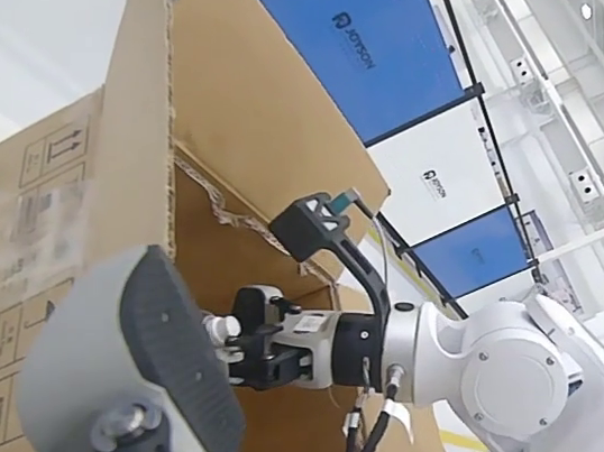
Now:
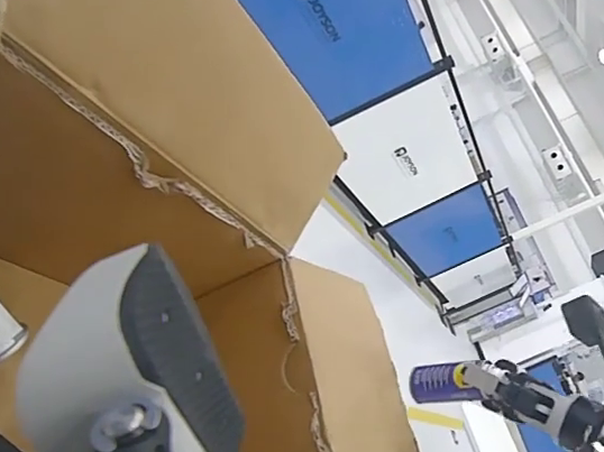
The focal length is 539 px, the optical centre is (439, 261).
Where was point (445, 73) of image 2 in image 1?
[475, 98]
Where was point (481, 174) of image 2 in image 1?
[508, 197]
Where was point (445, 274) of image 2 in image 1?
[470, 295]
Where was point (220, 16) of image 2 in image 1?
[289, 73]
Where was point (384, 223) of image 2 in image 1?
[412, 244]
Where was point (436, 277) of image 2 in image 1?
[461, 298]
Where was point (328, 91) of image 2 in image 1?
[363, 116]
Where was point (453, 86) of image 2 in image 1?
[481, 109]
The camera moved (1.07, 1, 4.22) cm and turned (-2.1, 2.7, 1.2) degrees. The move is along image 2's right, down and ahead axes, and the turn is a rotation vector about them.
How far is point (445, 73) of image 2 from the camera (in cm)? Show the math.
Match in image 1: (475, 98)
Lens distortion: small
With the camera's turn undone = (475, 98) rotated by (2.1, -2.7, -1.2) degrees = (446, 76)
Disparity in y = 76 - 73 = 3 px, too small to triangulate
Depth ≈ 320.8 cm
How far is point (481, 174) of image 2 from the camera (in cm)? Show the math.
Match in image 1: (508, 197)
Lens distortion: small
With the camera's turn undone = (508, 197) rotated by (2.1, -2.7, -1.2) degrees = (481, 176)
Disparity in y = 176 - 174 = 2 px, too small to triangulate
Depth ≈ 419.6 cm
